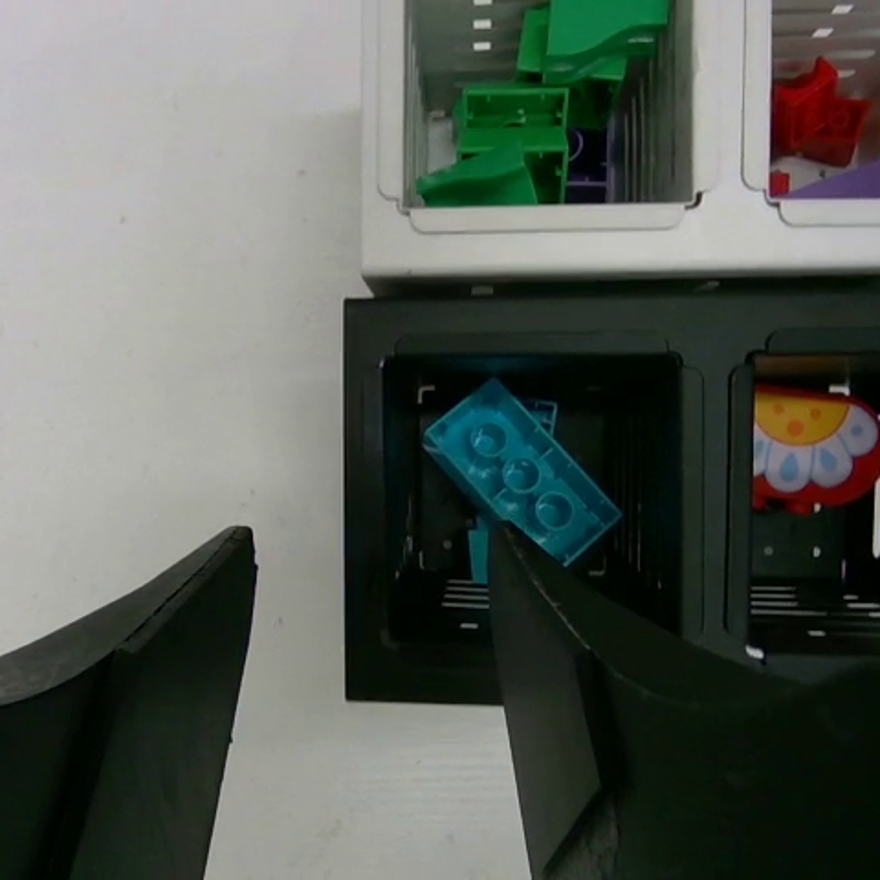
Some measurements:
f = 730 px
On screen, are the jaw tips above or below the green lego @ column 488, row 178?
Below.
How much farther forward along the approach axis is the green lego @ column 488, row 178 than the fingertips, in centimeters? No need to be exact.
About 10 cm.
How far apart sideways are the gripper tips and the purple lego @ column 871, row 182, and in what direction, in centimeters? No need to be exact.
17 cm right.
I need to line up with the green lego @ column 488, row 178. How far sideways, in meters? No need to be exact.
0.03 m right.
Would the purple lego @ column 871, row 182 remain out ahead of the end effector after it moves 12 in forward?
No.
